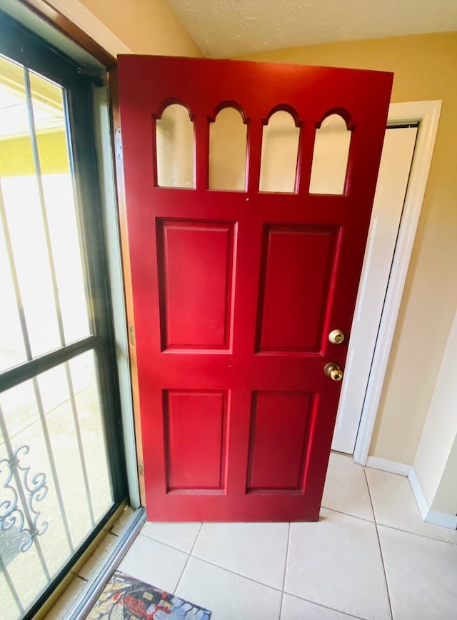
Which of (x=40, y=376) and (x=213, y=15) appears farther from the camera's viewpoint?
(x=213, y=15)

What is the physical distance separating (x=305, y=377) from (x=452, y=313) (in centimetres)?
93

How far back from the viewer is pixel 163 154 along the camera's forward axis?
0.96 m

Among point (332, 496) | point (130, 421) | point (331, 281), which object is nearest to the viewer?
point (331, 281)

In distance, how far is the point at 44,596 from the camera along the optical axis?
37.9 inches

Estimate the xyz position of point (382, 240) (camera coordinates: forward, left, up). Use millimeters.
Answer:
(1398, -849, 384)

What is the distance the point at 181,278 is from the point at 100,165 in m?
0.52

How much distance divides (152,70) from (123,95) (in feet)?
0.40

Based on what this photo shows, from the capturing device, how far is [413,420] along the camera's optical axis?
1540mm

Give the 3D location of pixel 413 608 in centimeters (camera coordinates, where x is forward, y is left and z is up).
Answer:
(102, -74, -120)

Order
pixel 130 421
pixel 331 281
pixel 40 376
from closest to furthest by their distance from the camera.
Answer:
1. pixel 40 376
2. pixel 331 281
3. pixel 130 421

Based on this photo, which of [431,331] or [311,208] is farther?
[431,331]

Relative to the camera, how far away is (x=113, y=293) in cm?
108

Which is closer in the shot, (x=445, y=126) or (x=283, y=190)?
(x=283, y=190)

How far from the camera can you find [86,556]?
1142 mm

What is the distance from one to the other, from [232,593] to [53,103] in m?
1.95

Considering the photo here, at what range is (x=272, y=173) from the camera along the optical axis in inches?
38.9

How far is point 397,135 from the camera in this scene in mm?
1268

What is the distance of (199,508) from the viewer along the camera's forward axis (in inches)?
50.7

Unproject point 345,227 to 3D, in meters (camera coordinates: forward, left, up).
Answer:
(0.95, -0.44, 0.31)

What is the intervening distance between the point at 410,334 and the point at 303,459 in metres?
0.91

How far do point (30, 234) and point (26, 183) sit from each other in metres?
0.15

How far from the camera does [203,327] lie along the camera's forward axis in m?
1.06
